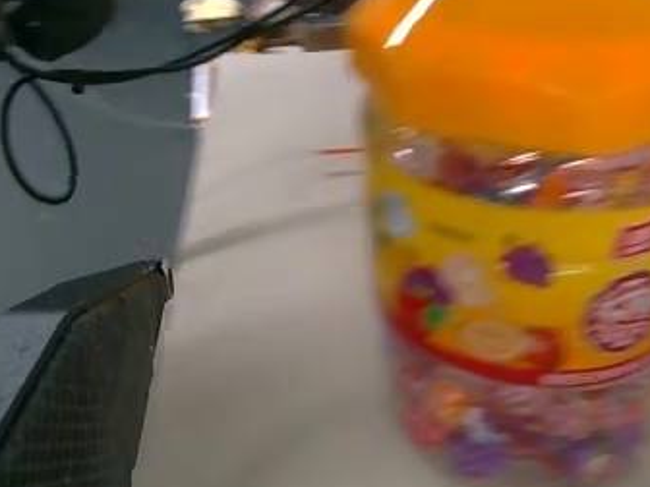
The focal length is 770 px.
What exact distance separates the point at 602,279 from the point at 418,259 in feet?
0.207

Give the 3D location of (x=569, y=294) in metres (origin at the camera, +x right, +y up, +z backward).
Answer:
(0.082, -0.017, -0.251)

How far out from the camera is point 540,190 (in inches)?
9.17

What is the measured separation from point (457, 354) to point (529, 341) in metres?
0.028

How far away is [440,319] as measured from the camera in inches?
10.83

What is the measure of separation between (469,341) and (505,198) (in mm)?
62

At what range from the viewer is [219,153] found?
23.58 inches

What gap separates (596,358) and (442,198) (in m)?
0.086

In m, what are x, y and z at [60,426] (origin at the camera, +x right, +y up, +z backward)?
(-0.023, -0.016, -0.070)

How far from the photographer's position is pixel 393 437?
36.0cm

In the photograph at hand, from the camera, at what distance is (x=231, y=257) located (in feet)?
1.603

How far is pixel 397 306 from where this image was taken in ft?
0.956

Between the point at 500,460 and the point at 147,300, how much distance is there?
0.818 feet

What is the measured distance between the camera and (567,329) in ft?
0.852

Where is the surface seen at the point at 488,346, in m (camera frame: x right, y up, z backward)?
(0.059, -0.037, -0.272)

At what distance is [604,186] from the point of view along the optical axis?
230 millimetres

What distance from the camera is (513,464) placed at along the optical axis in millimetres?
311
